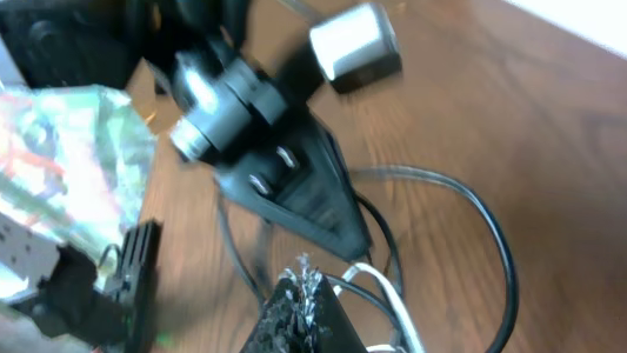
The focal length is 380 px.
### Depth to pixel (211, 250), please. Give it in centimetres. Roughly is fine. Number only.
58

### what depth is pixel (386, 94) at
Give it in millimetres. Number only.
665

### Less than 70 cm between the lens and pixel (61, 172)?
No.

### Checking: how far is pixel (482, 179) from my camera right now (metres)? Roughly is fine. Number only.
0.47

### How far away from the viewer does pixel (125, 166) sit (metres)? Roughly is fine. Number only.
1.02

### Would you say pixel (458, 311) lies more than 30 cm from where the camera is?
Yes.

